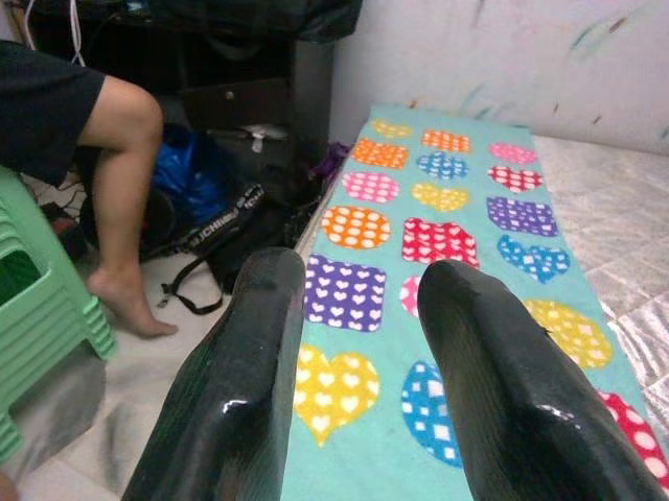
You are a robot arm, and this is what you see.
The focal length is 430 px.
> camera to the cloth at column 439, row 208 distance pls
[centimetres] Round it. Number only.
88
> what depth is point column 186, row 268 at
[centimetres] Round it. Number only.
123
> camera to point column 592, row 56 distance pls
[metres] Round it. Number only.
1.20
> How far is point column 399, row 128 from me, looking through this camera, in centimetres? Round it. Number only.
121
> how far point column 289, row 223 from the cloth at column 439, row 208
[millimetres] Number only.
418
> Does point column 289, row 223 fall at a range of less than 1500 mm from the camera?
Yes
